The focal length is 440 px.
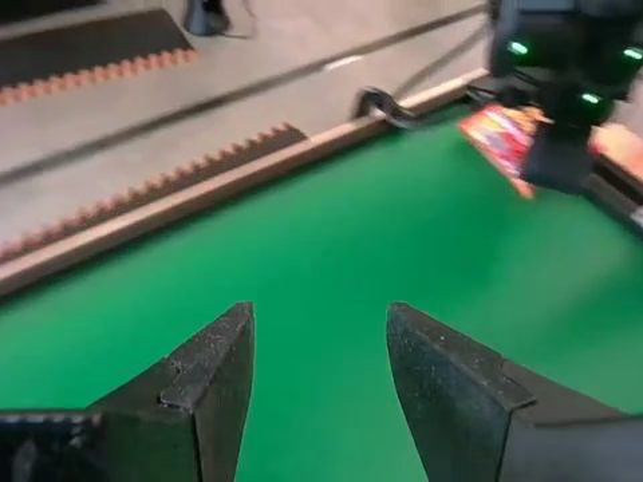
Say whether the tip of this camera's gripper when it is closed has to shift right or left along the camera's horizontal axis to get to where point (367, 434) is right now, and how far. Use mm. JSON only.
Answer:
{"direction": "right", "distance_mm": 40}

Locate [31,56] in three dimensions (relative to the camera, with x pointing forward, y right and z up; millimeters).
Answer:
(1923, -1369, 871)

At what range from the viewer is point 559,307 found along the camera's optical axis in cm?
49.5

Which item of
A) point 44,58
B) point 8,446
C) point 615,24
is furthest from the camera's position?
point 44,58

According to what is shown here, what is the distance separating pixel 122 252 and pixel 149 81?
5.720 feet

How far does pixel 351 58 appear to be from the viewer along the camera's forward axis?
86.52 inches

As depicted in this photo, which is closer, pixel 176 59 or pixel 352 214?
pixel 352 214

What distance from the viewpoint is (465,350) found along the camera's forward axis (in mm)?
80

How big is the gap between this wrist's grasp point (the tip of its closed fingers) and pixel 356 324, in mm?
345

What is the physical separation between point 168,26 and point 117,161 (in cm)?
98.5

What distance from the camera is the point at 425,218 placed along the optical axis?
1.776ft

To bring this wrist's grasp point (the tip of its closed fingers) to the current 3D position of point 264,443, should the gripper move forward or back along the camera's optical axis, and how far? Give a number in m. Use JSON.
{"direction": "forward", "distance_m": 0.259}

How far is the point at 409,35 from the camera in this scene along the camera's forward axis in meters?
2.38

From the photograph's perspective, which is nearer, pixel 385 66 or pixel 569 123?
pixel 569 123

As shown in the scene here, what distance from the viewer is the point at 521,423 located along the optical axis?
58mm

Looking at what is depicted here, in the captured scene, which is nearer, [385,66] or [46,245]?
[46,245]

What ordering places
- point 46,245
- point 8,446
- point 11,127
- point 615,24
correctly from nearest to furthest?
point 8,446, point 615,24, point 46,245, point 11,127

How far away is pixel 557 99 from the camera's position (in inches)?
16.33

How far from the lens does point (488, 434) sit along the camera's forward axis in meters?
0.07

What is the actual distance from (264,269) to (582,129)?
342 mm

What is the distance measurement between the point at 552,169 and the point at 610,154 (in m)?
0.29

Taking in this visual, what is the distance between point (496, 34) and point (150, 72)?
192.9cm

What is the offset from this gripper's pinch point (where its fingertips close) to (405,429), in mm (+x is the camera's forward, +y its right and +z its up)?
(285, 74, -149)

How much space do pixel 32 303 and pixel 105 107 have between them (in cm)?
164.4

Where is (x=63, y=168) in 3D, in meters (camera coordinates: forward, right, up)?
(1.568, -0.984, 0.279)

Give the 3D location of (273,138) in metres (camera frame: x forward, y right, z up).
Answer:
(1.783, -0.200, 0.422)

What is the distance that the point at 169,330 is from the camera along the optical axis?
41.3 cm
